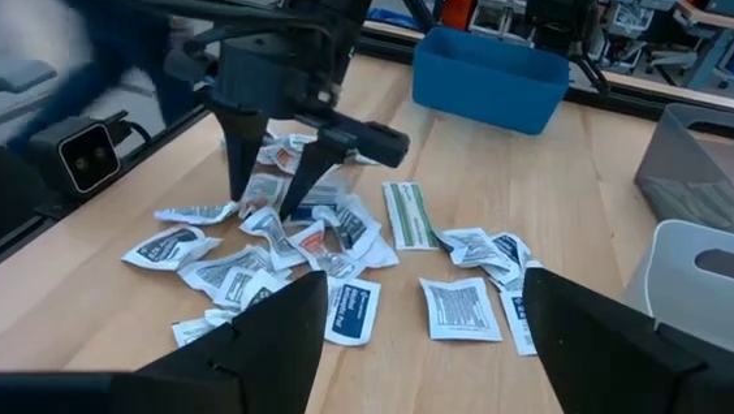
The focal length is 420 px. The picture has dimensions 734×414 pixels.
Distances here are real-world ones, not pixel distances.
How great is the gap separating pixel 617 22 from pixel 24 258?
6.826 feet

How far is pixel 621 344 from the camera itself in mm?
66

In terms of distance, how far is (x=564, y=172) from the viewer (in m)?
0.447

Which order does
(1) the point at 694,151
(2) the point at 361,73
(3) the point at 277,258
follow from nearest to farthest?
(3) the point at 277,258, (1) the point at 694,151, (2) the point at 361,73

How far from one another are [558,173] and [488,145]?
0.269 feet

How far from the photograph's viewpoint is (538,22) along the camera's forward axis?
579 mm

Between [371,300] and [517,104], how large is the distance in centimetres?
32.3

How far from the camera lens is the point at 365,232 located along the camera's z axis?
0.329 metres

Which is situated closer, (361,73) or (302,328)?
(302,328)

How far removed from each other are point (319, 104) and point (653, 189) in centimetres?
34.4

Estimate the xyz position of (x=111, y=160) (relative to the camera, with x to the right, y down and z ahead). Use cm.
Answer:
(-20.4, -3.7, 34.3)

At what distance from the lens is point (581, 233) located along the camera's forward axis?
36.7cm

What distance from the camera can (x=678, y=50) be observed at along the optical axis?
123.84 inches

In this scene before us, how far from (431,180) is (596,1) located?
0.374m

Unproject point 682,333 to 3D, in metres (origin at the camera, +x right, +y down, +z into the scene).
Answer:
(0.052, 0.021, 0.067)

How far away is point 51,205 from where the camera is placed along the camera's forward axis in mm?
322

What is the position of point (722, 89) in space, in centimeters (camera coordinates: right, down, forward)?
(270.1, -89.4, 307.2)

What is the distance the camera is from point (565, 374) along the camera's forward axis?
0.084 metres

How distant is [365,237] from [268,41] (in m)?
0.153

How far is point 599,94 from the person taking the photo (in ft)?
1.924

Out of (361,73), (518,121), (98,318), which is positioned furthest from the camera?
(361,73)

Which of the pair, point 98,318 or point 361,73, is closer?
point 98,318
